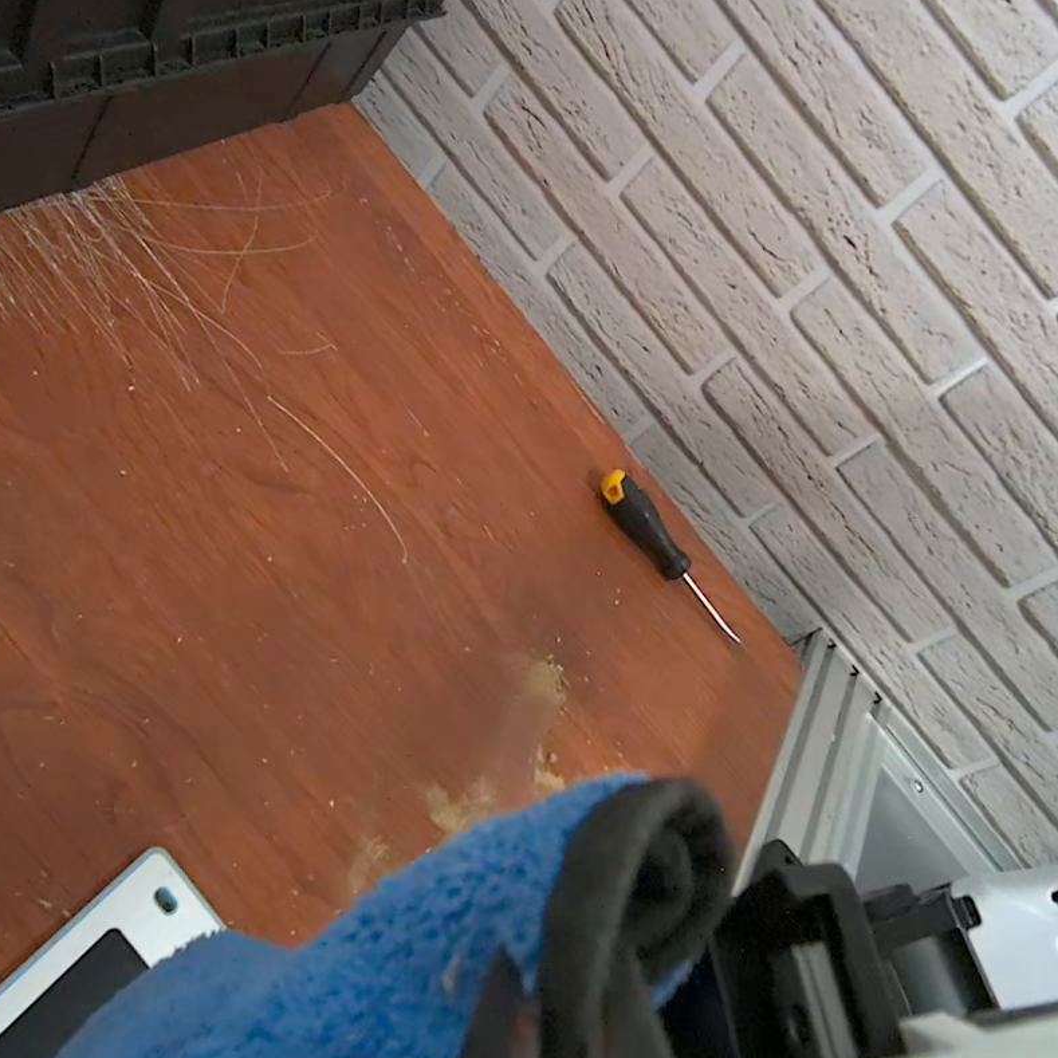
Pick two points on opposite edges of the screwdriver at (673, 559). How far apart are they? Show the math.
Actual span ≈ 16.1 cm
Edge pixels: (607, 477), (742, 645)
Span in pixels = √((742 - 607)² + (645 - 477)²) = 216 px
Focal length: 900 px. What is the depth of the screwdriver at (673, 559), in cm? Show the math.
Depth = focal length · actual span / span in pixels = 900 · 16.1 / 216 = 67.1 cm
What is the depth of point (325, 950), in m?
0.11
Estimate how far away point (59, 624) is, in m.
0.37
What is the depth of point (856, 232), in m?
0.59
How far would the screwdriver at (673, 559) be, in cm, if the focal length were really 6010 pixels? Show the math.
Depth = focal length · actual span / span in pixels = 6010 · 16.1 / 216 = 448.0 cm
